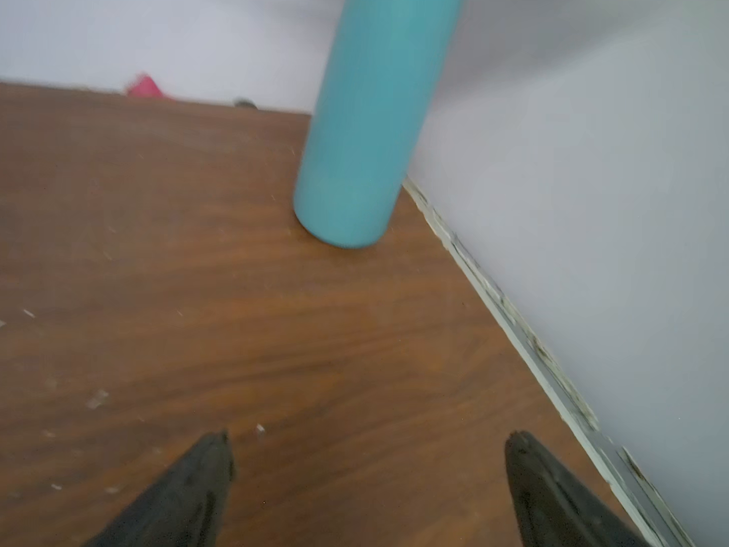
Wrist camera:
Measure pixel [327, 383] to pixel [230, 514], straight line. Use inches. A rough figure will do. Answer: 4 in
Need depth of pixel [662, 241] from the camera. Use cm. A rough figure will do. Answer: 25 cm
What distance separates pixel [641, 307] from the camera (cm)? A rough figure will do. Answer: 26 cm
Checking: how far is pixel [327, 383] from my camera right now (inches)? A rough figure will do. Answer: 10 in
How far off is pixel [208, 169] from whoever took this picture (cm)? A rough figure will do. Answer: 35 cm
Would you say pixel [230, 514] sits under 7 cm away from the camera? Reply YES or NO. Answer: NO
